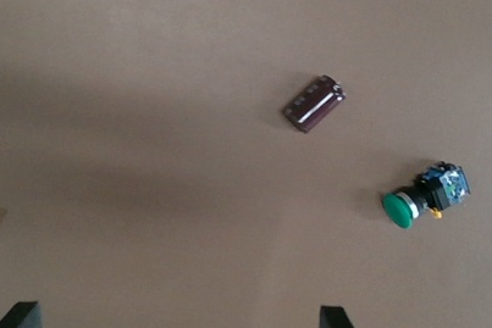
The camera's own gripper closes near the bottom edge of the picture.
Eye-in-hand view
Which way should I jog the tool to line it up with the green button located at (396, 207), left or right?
Right.
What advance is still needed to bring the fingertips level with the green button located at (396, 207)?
11.9in.
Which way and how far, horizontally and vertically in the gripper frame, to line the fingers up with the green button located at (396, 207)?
Right by 7.6in and down by 1.6in.
